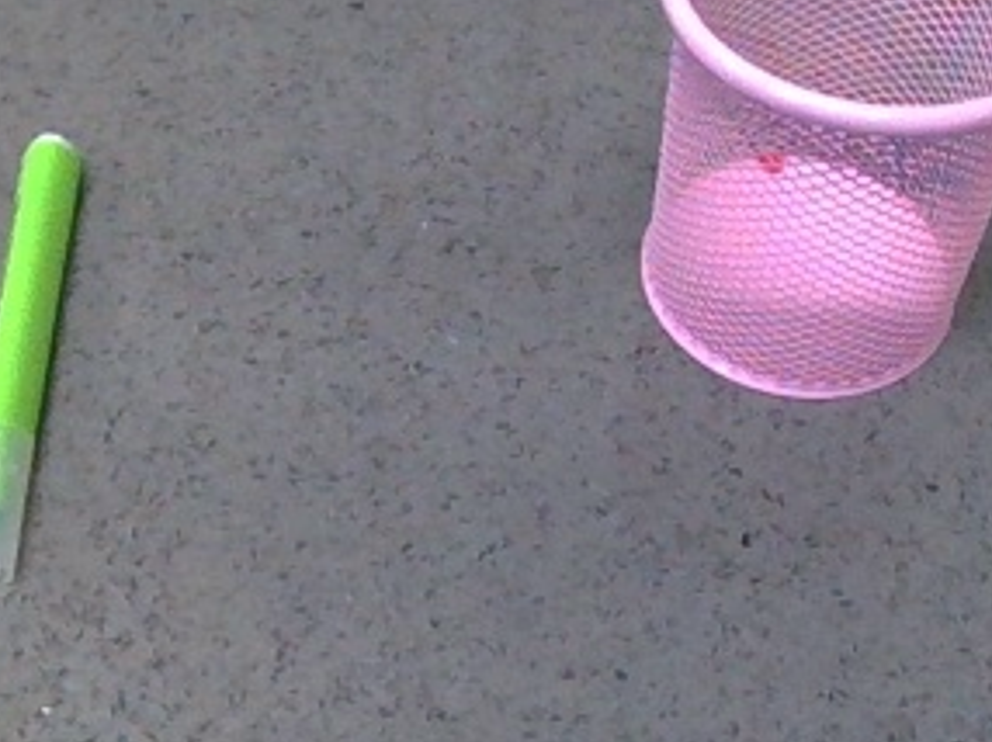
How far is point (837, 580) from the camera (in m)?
0.31
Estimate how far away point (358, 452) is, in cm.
32.7
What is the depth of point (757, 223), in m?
0.30
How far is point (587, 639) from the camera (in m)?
0.30
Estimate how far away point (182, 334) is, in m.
0.35
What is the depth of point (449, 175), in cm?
38.3
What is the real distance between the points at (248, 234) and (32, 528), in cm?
9.9
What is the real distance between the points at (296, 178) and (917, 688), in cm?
21.1
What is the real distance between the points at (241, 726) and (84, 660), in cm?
3.9
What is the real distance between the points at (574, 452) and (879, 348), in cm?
7.9
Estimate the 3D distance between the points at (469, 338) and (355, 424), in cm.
3.8
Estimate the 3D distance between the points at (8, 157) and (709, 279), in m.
0.20
